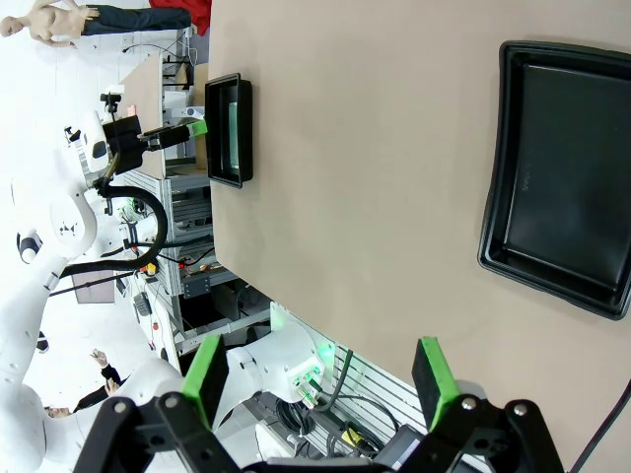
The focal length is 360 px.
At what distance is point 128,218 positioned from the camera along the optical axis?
206.6 cm

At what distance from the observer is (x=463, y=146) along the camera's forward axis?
0.297 metres

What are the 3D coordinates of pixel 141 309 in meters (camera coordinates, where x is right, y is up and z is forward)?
(-1.158, -0.432, 2.123)

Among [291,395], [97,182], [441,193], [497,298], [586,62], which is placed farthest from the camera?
[291,395]

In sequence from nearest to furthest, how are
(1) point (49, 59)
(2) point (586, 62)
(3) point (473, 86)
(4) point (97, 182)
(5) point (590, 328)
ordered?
(2) point (586, 62) < (5) point (590, 328) < (3) point (473, 86) < (4) point (97, 182) < (1) point (49, 59)

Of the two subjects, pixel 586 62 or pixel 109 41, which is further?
pixel 109 41

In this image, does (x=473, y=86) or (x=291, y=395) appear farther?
(x=291, y=395)

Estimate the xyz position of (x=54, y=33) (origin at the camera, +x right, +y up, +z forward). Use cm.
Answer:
(-193.2, 156.7, 173.1)

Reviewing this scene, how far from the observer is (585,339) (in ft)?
0.773

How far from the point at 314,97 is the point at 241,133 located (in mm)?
156

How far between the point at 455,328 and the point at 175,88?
301.8 cm

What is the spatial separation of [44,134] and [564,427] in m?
3.245

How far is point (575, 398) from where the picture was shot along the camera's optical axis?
0.244 meters

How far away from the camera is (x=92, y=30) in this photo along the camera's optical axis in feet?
6.193

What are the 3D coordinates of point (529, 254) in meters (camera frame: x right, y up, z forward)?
(0.186, -0.009, 0.268)

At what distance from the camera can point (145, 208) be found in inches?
69.74

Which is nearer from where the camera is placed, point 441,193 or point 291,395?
point 441,193

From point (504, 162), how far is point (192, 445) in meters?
0.274

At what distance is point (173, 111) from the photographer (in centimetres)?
149.0

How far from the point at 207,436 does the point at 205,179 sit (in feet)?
5.728

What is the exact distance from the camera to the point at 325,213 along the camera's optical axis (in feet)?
1.514

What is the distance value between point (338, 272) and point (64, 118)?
2.933 m

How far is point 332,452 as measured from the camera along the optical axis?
0.800 metres
